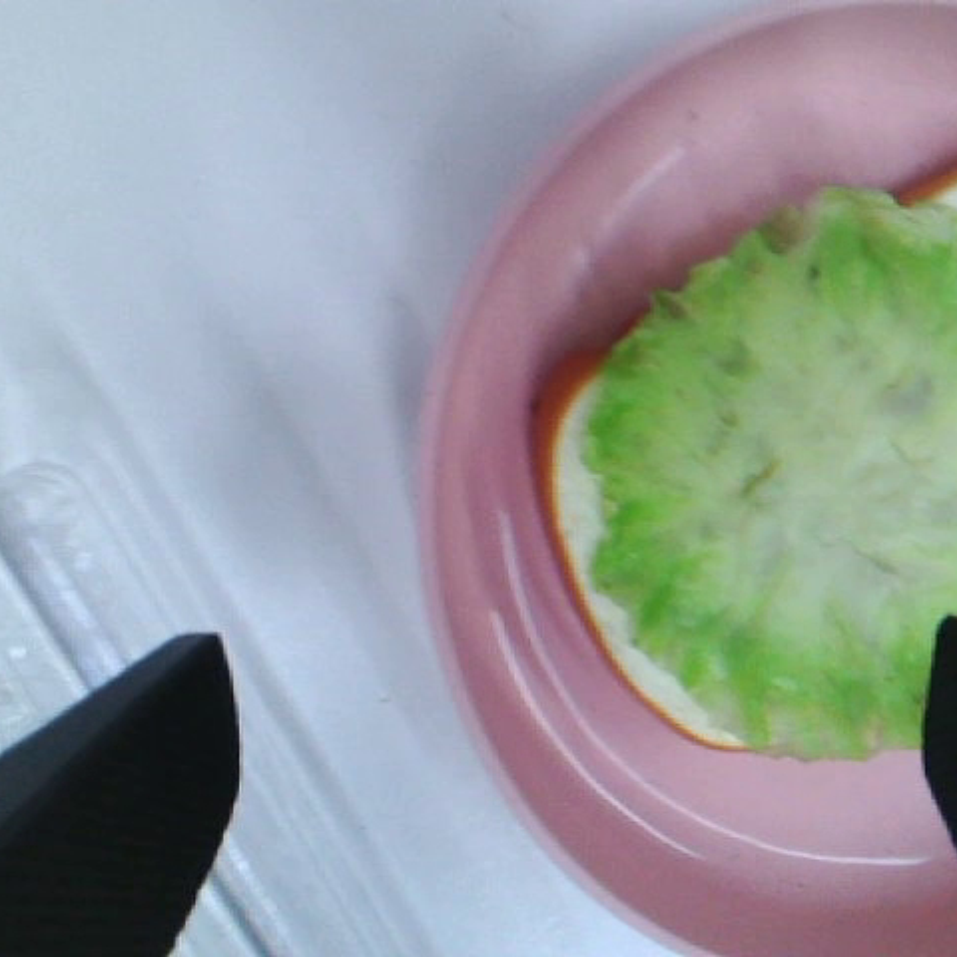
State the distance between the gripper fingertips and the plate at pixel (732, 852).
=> Around 13.9 cm to the plate at pixel (732, 852).
